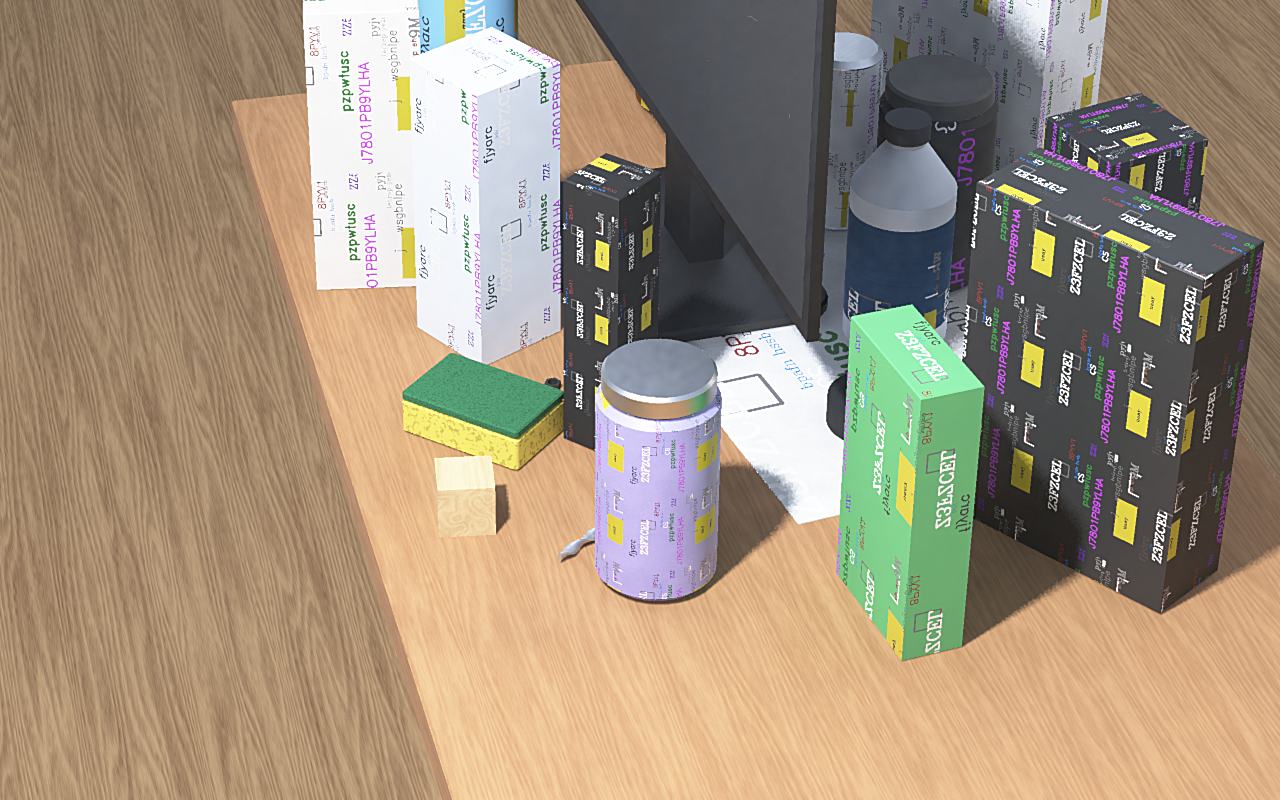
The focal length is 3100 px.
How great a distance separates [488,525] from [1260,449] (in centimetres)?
147.1

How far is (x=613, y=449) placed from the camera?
1.77 meters

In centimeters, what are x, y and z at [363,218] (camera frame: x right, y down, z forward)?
(-18.6, -12.2, 209.1)

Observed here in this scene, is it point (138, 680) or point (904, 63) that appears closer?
point (904, 63)

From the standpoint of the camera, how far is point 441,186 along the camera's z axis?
2.00 m

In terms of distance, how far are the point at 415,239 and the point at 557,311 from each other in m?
0.11

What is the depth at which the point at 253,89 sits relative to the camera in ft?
12.43

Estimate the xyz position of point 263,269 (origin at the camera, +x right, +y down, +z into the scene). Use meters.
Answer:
(-0.417, -0.144, 3.431)

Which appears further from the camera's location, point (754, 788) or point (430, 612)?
point (430, 612)

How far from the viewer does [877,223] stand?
2007mm

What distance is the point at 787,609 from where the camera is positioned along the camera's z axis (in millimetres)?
1824

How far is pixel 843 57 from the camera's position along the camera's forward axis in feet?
6.97

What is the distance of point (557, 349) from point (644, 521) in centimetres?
29.4

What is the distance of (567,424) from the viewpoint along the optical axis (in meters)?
1.96

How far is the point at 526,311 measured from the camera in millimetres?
2046

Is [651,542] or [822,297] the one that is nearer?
[651,542]

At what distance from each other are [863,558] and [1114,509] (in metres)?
0.15
